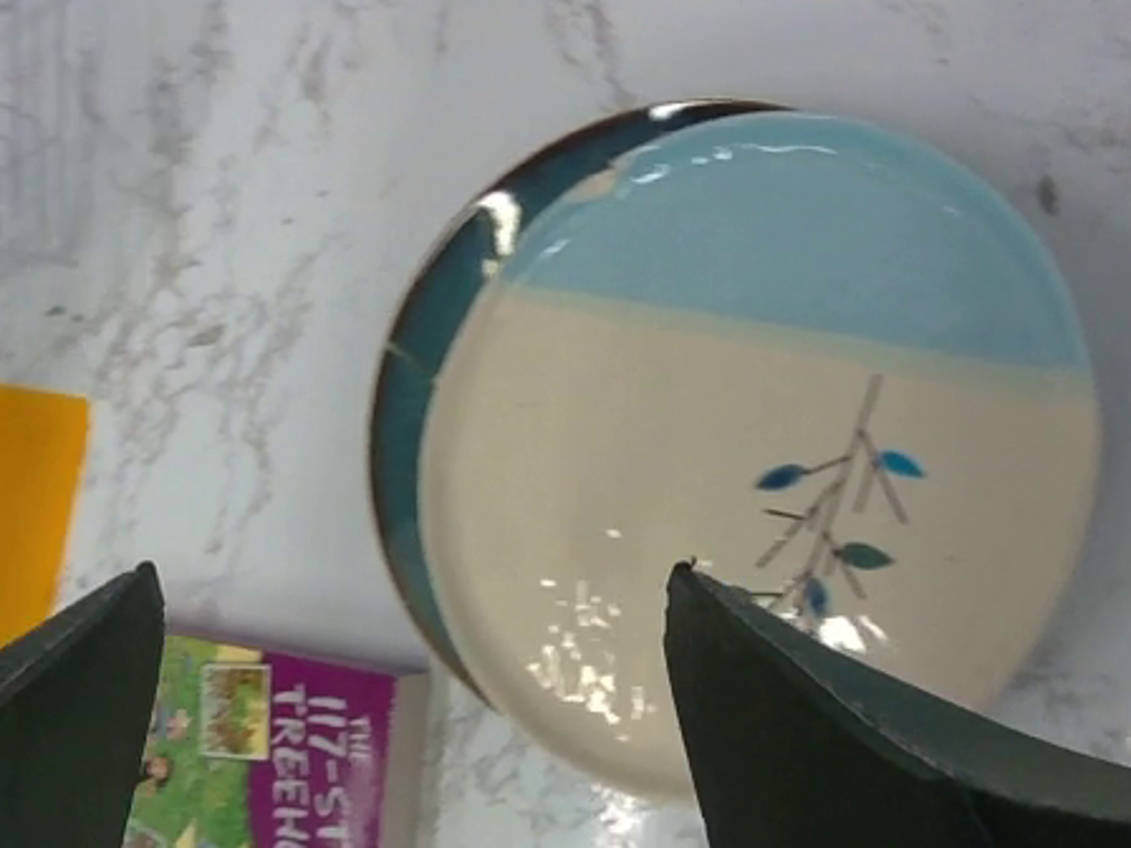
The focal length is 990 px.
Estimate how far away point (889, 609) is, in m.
0.25
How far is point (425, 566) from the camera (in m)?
0.35
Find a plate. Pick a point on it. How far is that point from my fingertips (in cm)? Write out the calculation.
Where the fingertips would meet: at (411, 594), depth ≈ 14.9 cm
Plate: at (778, 354), depth ≈ 28.6 cm
Forward = object depth − fingertip depth = 28.6 − 14.9 = 13.7 cm
Right of the fingertips ≈ 10.5 cm
Down from the fingertips ≈ -5.0 cm
Distance = √(forward² + right² + down²) = √(13.7² + 10.5² + (-5.0)²) = 18.0 cm
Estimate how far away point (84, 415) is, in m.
0.53
